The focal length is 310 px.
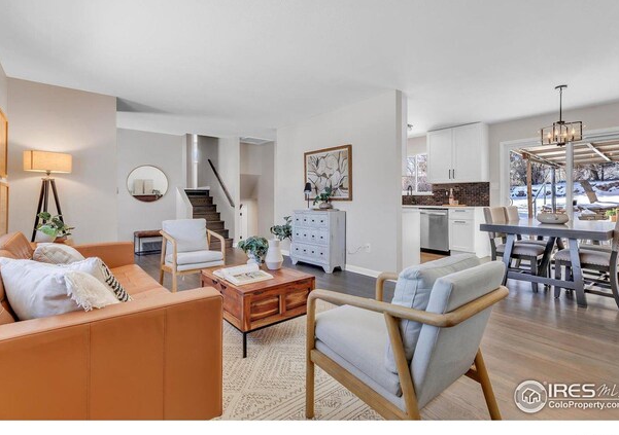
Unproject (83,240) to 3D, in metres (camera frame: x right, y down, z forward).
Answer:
(-2.90, 0.29, 4.06)

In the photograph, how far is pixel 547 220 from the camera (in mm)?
3543

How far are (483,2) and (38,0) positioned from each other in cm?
309

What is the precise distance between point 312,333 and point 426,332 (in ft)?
2.00

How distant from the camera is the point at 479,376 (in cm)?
143

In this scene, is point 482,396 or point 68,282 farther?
point 482,396

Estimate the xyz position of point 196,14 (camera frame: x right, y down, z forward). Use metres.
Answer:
(-0.84, -1.51, 2.32)

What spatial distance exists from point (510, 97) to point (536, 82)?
0.52 m

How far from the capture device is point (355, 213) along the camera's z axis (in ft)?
15.1

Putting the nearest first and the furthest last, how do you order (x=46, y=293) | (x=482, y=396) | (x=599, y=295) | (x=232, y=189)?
1. (x=46, y=293)
2. (x=482, y=396)
3. (x=599, y=295)
4. (x=232, y=189)

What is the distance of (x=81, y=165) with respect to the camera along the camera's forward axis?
4.01 m

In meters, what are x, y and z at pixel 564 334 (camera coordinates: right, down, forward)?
(1.95, 0.89, 2.39)

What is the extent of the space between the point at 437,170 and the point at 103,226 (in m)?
5.68

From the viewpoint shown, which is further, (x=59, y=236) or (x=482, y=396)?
(x=59, y=236)

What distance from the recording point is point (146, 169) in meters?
6.74

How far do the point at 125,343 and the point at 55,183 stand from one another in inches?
148

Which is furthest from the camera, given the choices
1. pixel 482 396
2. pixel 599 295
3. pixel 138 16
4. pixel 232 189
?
pixel 232 189

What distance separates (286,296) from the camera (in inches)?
91.5

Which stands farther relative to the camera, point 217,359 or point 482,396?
point 482,396

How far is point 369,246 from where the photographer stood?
4.41m

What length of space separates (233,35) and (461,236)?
4.83 metres

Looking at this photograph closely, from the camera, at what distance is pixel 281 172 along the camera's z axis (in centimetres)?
599

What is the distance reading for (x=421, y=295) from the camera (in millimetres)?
1121
